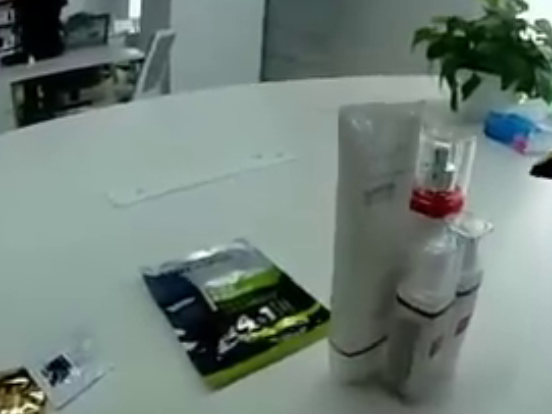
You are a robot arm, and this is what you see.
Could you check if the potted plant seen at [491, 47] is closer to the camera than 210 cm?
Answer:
Yes
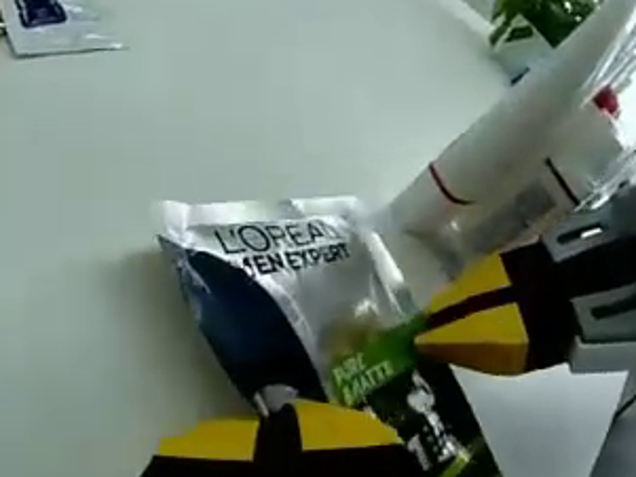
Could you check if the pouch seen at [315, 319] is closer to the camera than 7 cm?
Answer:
No
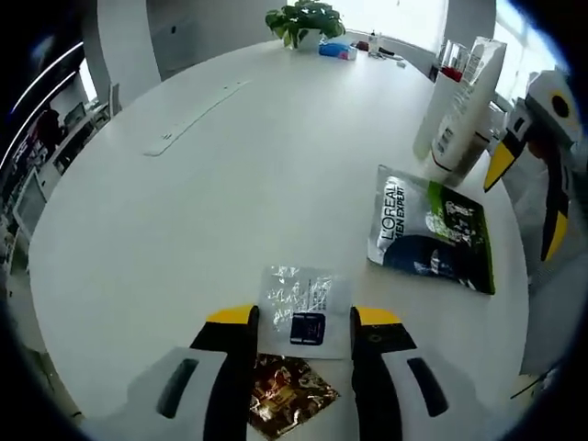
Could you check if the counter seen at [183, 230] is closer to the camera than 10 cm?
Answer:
No
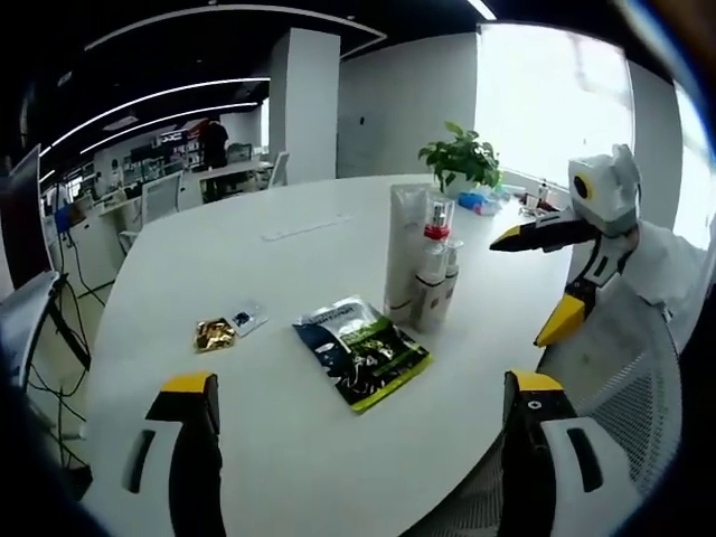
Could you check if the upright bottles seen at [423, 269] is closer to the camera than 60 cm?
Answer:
Yes
